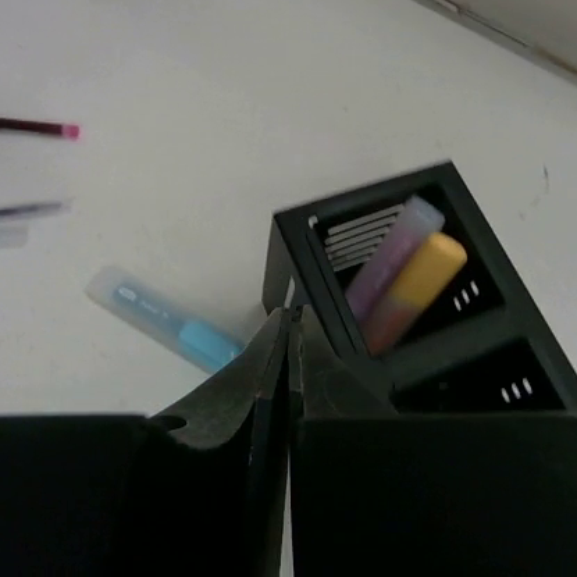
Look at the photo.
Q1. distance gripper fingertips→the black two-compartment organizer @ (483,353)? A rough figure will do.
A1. 6 inches

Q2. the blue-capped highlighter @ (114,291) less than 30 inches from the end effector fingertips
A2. yep

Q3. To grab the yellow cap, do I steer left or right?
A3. right

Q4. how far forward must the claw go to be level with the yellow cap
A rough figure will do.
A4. 4 inches

